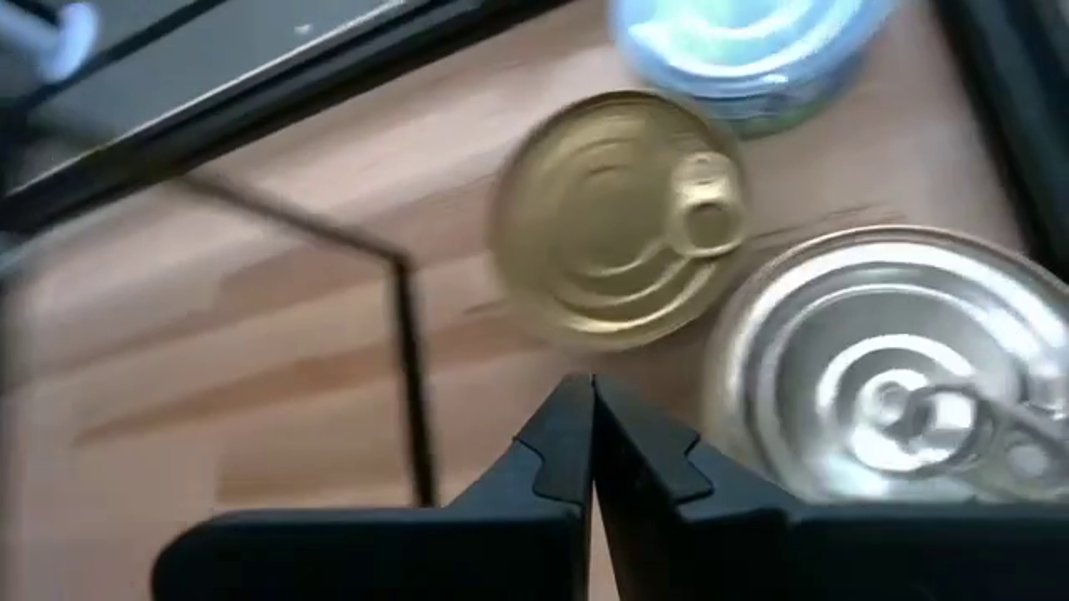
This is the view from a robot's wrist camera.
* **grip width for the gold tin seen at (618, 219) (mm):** 83
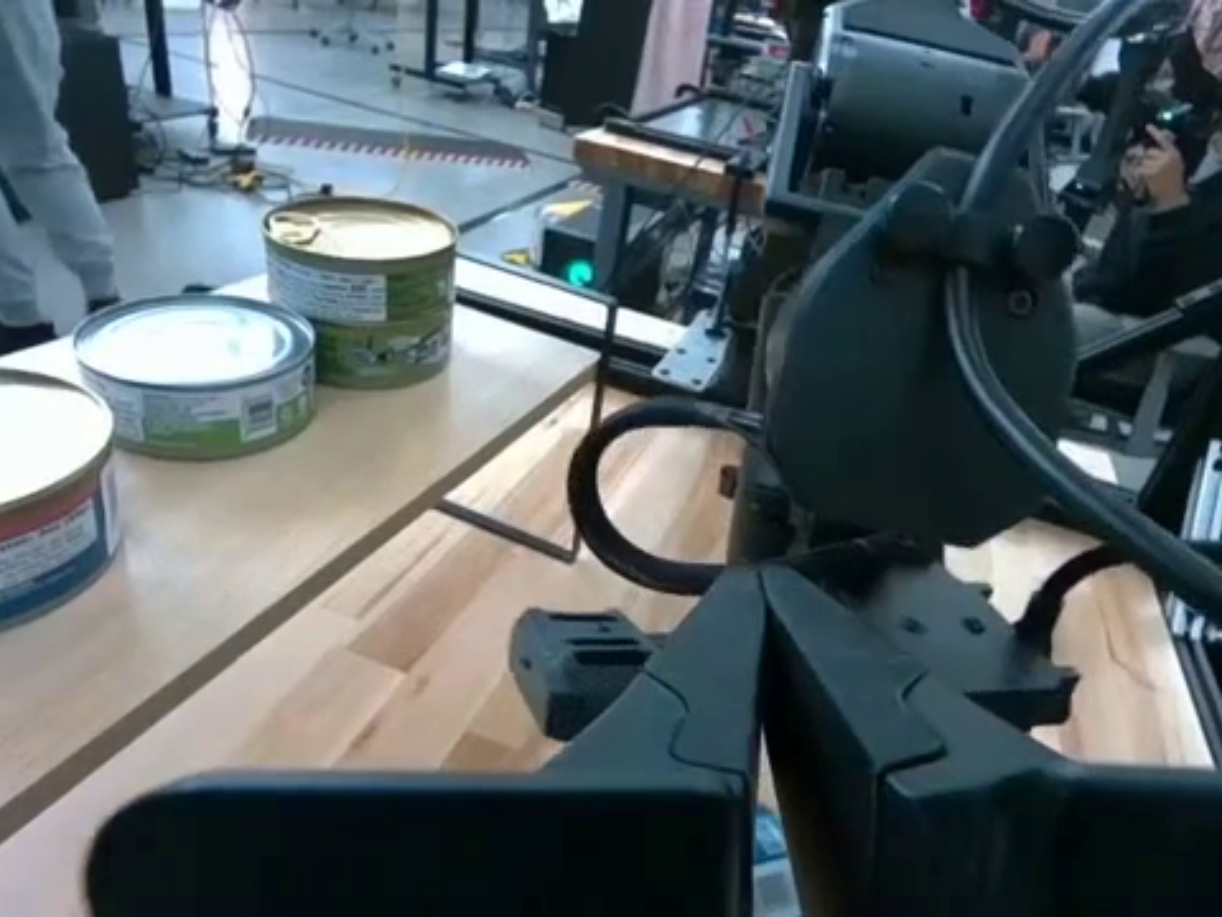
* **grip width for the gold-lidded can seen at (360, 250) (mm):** 82
